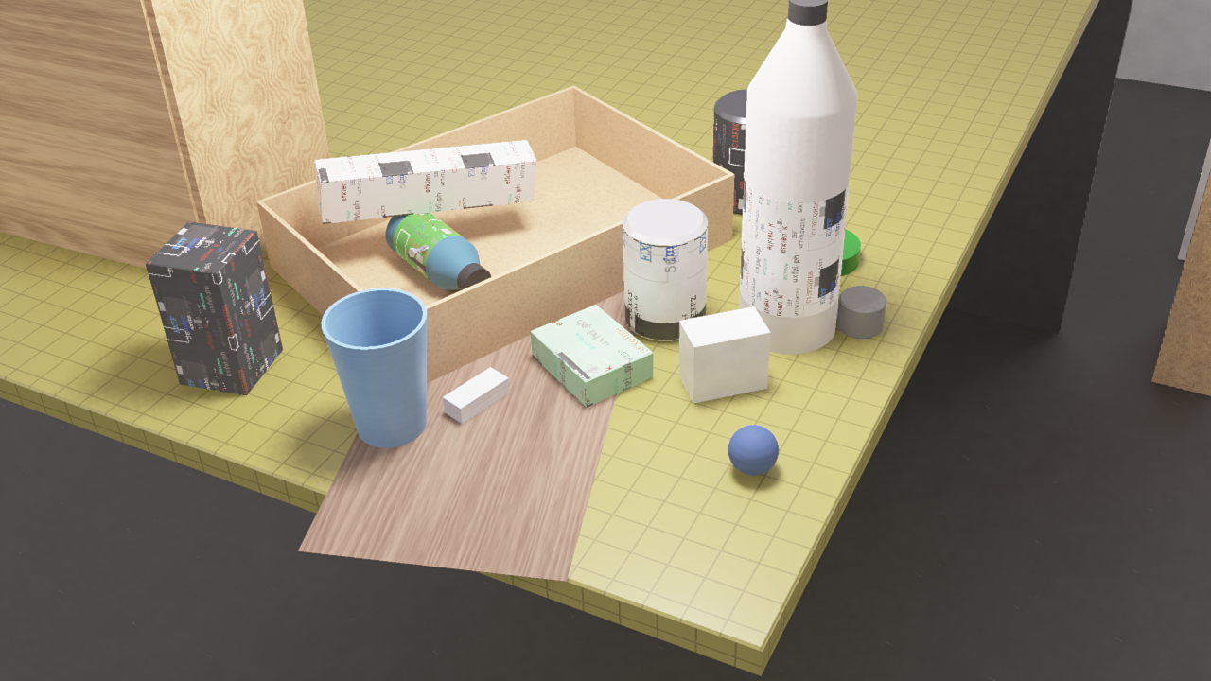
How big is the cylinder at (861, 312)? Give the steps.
Physical span ≈ 4.9 cm
Opposite edges: (859, 338), (864, 285)
Span in pixels = √((864 − 859)² + (338 − 285)²) = 53 px
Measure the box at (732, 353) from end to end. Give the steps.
Physical span ≈ 7.6 cm
Opposite edges: (680, 363), (769, 346)
Span in pixels = √((769 − 680)² + (363 − 346)²) = 91 px
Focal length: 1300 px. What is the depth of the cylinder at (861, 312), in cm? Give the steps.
Depth = focal length × physical span ÷ span in pixels = 1300 × 4.9 ÷ 53 = 120.2 cm
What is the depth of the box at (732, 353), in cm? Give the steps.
Depth = focal length × physical span ÷ span in pixels = 1300 × 7.6 ÷ 91 = 108.6 cm
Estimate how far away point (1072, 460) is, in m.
2.35
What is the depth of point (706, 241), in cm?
113.6
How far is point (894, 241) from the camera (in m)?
1.30
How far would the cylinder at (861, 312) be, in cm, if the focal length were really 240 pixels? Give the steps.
Depth = focal length × physical span ÷ span in pixels = 240 × 4.9 ÷ 53 = 22.2 cm
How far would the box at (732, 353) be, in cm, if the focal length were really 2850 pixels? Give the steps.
Depth = focal length × physical span ÷ span in pixels = 2850 × 7.6 ÷ 91 = 238.0 cm
